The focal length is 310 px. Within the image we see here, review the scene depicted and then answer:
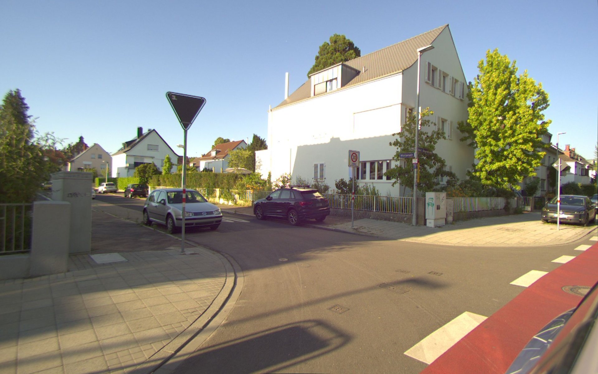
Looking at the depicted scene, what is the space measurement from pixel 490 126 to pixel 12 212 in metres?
22.0

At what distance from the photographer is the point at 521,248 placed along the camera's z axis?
347 inches

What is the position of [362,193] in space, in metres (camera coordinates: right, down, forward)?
(3.34, 0.47, 15.37)

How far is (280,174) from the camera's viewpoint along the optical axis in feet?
81.2

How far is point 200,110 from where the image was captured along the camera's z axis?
24.0 ft

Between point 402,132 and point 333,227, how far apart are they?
19.2ft

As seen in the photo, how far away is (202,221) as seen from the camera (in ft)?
33.1

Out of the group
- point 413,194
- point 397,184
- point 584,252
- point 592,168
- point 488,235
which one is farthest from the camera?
point 592,168

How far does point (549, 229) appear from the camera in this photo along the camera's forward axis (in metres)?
12.6

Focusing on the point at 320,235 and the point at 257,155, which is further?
the point at 257,155

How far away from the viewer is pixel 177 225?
10.0 metres

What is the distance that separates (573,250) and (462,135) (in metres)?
14.8

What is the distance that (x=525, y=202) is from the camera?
81.6ft

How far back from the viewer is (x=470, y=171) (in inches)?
883

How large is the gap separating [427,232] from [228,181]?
17.2 metres

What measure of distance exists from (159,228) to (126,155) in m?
56.4

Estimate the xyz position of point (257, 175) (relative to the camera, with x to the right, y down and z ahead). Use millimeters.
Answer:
(-3475, -663, 28896)

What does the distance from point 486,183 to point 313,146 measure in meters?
12.1

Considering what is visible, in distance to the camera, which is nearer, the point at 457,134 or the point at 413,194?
the point at 413,194

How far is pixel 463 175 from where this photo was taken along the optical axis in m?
22.0

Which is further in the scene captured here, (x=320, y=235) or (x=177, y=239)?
(x=320, y=235)

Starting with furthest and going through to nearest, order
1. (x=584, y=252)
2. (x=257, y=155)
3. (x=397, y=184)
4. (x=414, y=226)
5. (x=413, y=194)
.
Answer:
(x=257, y=155)
(x=397, y=184)
(x=413, y=194)
(x=414, y=226)
(x=584, y=252)

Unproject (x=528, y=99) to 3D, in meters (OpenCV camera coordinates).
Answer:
(15.45, -5.33, 20.43)
